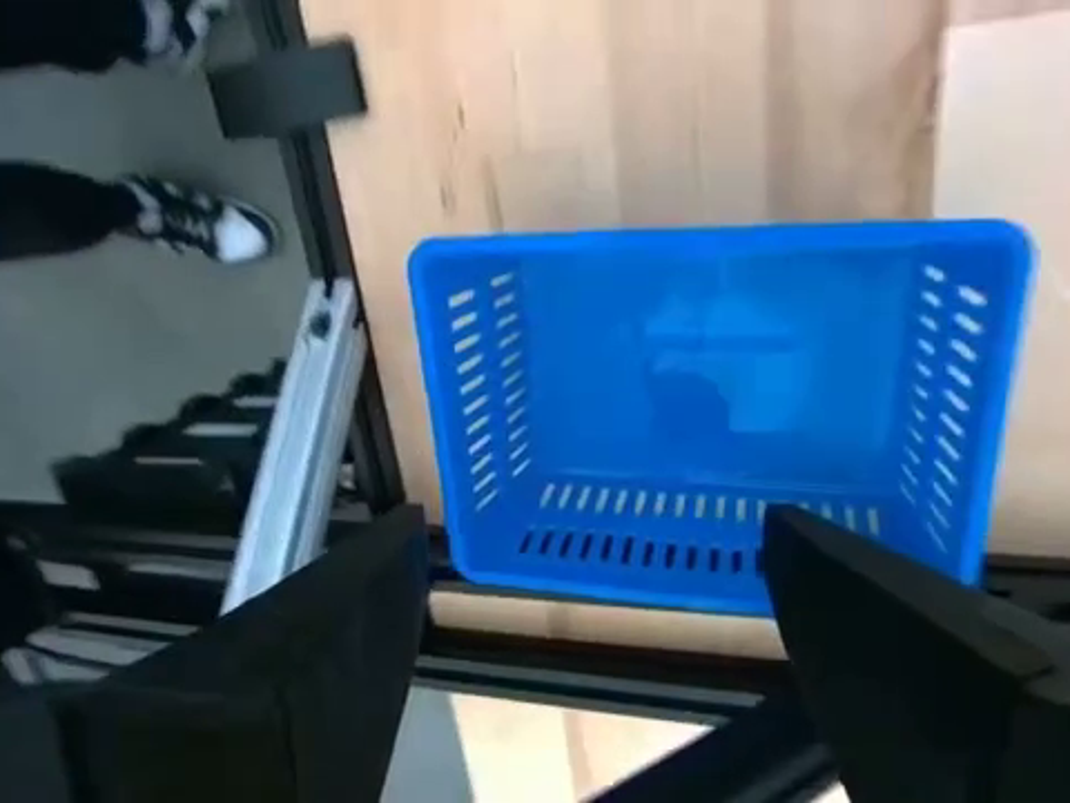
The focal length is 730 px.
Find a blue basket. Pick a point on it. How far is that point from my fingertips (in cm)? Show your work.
Where the fingertips would meet: pixel (606, 531), depth ≈ 10.9 cm
Blue basket: pixel (698, 375), depth ≈ 25.0 cm
Ahead = object depth − fingertip depth = 25.0 − 10.9 = 14.1 cm
Right of the fingertips ≈ 4.5 cm
Down from the fingertips ≈ -2.9 cm
Total distance = √(ahead² + right² + down²) = √(14.1² + 4.5² + (-2.9)²) = 15.1 cm
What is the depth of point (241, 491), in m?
0.348
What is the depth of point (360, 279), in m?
0.277
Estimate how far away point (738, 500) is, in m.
0.258
